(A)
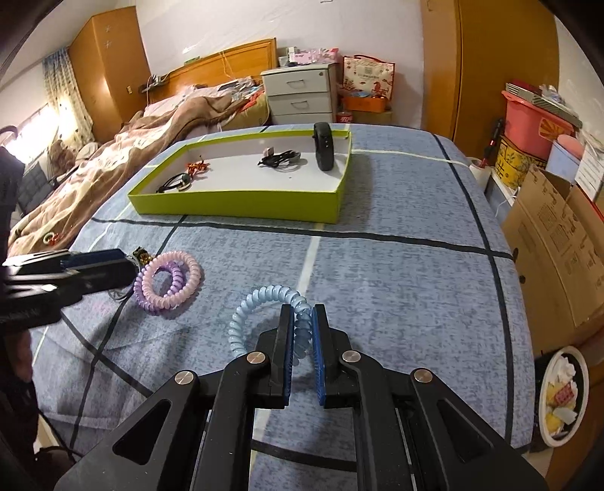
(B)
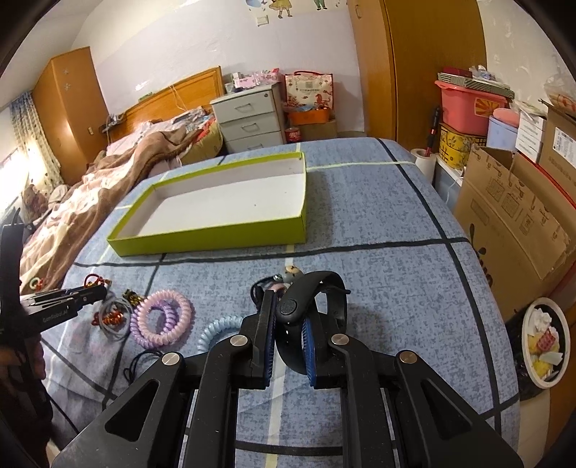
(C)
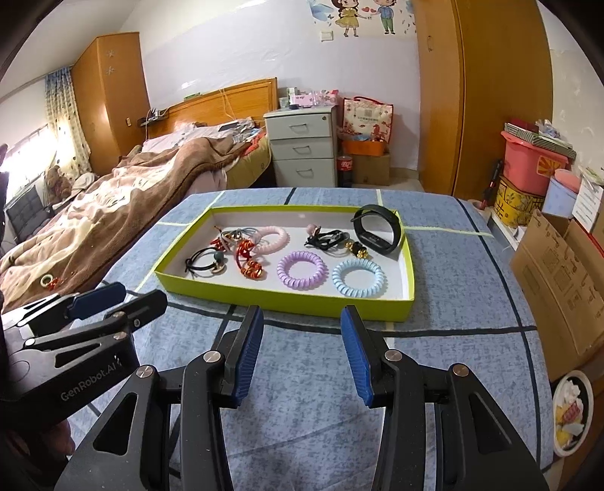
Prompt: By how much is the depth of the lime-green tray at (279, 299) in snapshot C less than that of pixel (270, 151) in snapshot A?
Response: 8.6cm

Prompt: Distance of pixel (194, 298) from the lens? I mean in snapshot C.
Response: 24.3cm

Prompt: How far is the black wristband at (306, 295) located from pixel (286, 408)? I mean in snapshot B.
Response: 8.2cm

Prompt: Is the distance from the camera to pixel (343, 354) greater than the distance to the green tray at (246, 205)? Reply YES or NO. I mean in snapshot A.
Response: NO

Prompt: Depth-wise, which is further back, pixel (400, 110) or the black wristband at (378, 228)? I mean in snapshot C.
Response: pixel (400, 110)

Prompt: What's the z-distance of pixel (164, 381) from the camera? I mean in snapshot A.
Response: 12.1cm

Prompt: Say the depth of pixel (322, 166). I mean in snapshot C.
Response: 134.4cm

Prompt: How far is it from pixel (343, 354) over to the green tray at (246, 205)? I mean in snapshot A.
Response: 16.6cm

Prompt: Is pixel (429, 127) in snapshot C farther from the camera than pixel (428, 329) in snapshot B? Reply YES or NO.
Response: YES

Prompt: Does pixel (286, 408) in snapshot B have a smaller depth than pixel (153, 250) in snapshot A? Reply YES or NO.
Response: YES

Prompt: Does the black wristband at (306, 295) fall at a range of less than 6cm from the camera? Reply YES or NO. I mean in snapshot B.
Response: NO

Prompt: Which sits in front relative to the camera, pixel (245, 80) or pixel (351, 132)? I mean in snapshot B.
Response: pixel (245, 80)

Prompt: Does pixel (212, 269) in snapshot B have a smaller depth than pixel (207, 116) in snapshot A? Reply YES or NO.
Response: YES

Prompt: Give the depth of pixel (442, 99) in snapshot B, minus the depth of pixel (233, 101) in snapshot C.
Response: -84.3cm

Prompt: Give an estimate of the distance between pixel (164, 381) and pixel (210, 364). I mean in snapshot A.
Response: 4.0cm

